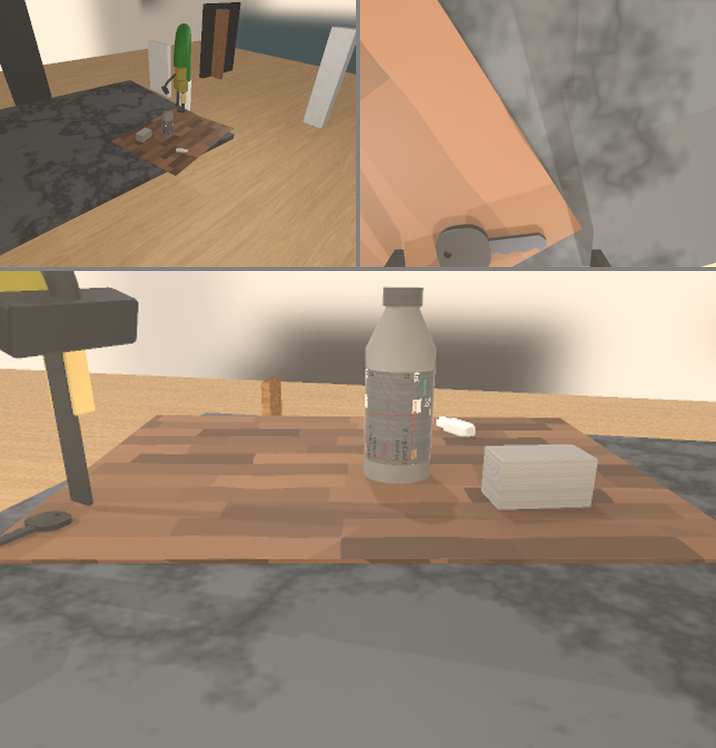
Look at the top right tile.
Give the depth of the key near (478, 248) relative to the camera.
12.0 cm
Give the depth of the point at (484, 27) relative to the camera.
11.2 cm
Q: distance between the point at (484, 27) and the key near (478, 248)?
9.7 cm
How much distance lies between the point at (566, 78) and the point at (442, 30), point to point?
5.3 cm
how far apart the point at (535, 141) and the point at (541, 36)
4.2 cm
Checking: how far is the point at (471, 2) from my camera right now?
11.0 cm
